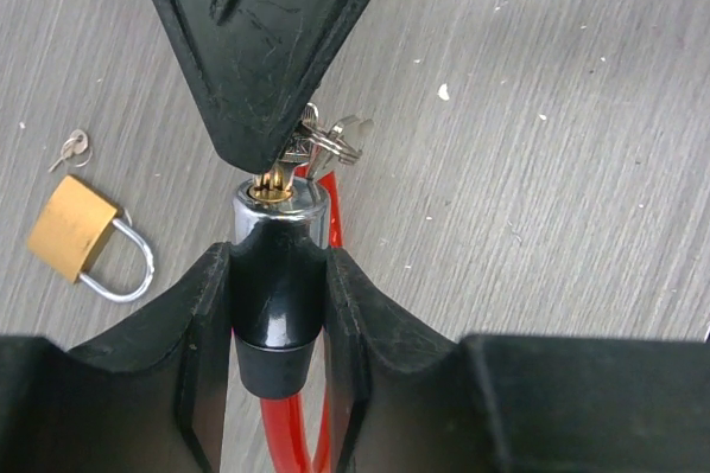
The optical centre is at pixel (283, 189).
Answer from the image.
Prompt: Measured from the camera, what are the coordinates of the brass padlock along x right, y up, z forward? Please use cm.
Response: -15.0, -2.1, 37.5

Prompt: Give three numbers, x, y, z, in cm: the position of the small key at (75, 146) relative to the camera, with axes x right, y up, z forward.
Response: -16.0, 3.3, 39.4

